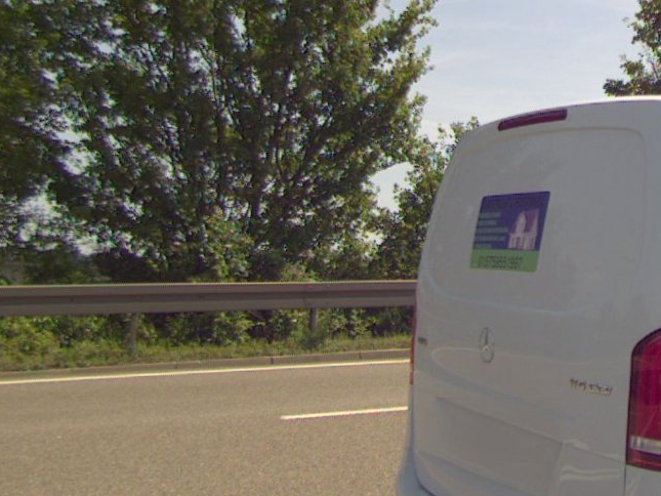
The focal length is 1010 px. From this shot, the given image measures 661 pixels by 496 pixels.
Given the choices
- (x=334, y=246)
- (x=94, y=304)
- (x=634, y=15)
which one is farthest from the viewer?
(x=634, y=15)

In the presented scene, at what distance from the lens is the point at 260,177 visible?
2237 mm

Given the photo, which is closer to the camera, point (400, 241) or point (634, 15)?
point (400, 241)

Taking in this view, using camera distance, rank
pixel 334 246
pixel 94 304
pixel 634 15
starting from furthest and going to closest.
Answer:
pixel 634 15 → pixel 334 246 → pixel 94 304

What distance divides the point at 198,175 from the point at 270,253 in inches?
8.2

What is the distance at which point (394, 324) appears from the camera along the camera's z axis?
7.27 feet

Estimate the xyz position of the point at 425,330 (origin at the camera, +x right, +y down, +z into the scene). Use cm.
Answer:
(21, 17, 224)

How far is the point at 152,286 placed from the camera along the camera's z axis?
214cm

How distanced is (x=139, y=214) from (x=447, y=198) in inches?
26.1

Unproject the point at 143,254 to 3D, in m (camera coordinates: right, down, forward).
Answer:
(-0.35, 0.01, 2.13)

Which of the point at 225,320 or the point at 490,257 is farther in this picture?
the point at 490,257

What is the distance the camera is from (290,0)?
1553 centimetres

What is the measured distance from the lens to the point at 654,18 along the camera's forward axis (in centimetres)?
1827

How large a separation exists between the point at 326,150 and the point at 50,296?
625 millimetres

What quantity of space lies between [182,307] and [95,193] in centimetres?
27

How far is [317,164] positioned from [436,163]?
0.28 metres

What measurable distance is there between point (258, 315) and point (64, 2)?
13.9 metres

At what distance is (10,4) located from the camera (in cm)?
1578

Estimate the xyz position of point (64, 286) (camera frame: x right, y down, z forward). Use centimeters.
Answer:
(-49, 7, 209)

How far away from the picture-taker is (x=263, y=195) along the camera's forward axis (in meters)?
2.22

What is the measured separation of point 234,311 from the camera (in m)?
2.18

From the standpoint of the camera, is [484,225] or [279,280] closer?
[279,280]

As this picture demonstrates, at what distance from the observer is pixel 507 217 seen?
7.78 feet
